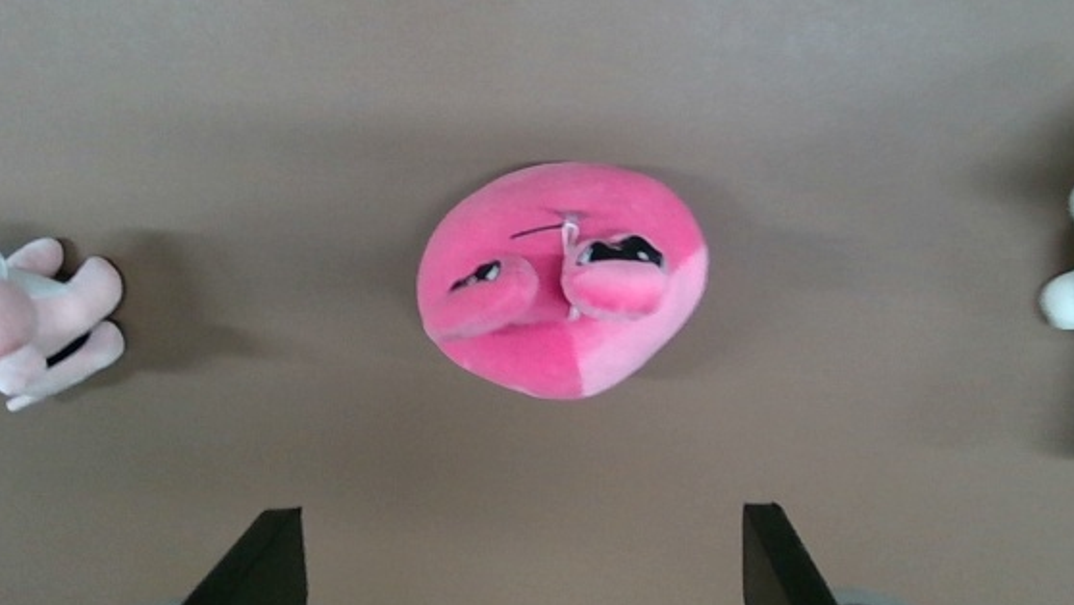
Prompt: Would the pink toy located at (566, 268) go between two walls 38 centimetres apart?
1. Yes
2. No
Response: 1.

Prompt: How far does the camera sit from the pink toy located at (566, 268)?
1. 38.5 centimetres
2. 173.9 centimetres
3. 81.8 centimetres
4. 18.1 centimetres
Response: 1.

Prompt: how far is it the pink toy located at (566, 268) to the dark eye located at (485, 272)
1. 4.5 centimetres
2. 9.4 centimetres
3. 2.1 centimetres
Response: 1.

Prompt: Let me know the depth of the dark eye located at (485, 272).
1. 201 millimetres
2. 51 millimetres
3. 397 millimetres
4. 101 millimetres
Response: 3.

